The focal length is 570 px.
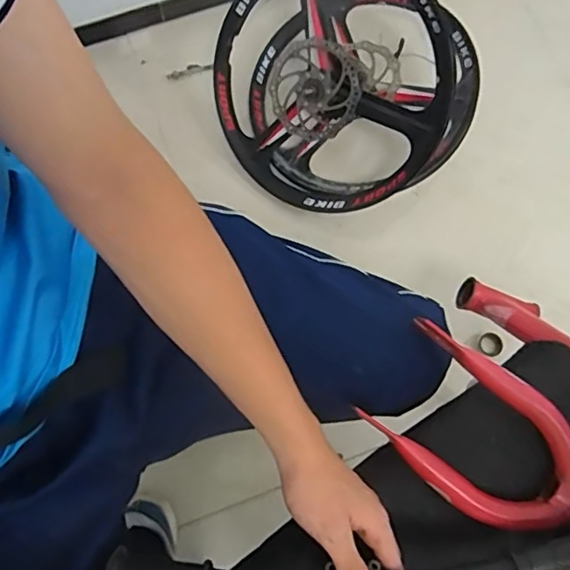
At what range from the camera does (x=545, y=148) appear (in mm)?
1149

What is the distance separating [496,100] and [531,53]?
0.137m

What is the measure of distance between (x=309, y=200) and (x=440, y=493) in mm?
643

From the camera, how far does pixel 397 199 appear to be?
3.523 feet

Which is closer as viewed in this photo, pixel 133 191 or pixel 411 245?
pixel 133 191

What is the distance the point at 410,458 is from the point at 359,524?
93mm

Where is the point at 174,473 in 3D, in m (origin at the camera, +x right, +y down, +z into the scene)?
(-0.173, 0.294, 0.880)

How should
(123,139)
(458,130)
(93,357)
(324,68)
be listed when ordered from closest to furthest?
1. (123,139)
2. (93,357)
3. (324,68)
4. (458,130)

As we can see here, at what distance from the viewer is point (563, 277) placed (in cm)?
104.5

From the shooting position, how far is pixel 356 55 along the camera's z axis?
3.401ft

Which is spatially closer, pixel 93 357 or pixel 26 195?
pixel 26 195

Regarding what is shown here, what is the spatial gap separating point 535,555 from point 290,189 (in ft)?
2.441

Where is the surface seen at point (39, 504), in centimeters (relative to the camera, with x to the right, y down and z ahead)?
(-19.9, 17.8, 45.4)

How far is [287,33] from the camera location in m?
1.044

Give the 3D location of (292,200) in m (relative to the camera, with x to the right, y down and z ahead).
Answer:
(0.013, -0.155, 1.046)

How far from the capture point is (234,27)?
0.973m

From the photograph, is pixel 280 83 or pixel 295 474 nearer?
pixel 295 474

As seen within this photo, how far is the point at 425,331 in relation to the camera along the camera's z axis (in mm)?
521

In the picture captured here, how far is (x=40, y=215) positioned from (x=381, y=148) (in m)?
0.820

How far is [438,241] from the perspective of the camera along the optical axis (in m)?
1.061

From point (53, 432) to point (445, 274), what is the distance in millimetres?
769

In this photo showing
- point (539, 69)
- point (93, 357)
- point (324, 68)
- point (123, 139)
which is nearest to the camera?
point (123, 139)

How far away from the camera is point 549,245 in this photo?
1065 millimetres
